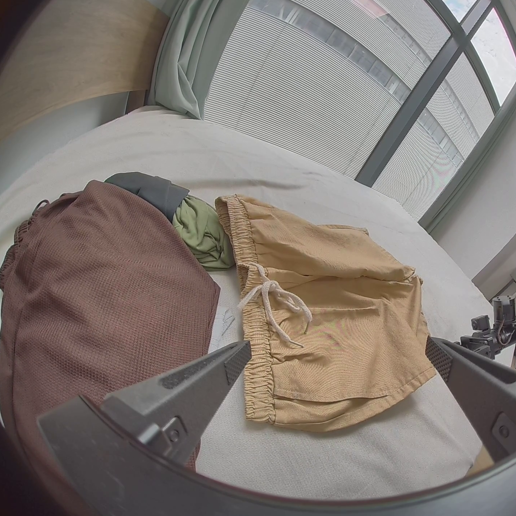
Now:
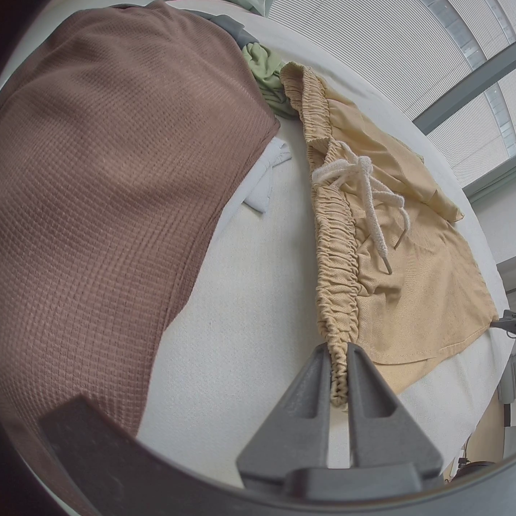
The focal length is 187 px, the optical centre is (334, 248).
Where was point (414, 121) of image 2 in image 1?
[358, 176]
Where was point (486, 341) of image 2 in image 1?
hidden
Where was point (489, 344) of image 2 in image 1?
hidden
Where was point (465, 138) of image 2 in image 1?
[407, 175]
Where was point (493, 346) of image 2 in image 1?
hidden
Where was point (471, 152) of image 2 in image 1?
[417, 185]
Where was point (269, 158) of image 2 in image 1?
[217, 333]
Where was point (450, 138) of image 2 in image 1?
[394, 180]
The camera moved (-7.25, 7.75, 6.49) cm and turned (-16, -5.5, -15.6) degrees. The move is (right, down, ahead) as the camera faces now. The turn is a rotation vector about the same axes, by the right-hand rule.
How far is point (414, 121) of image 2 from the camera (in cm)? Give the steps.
Same point in image 1: (358, 176)
Lens distortion: too large to triangulate
Estimated depth ≈ 117.6 cm
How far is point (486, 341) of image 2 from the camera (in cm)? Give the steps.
Same point in image 1: hidden, so can't triangulate
Estimated depth ≈ 31.0 cm
